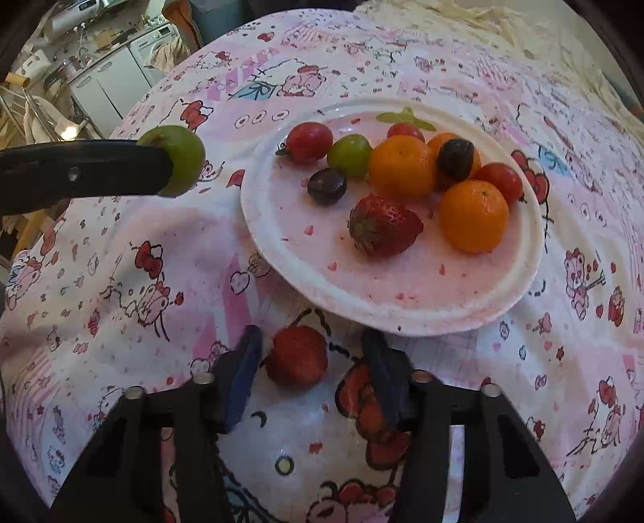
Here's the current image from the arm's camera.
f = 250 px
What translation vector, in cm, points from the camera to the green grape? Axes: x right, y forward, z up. (2.4, 14.9, 7.3)
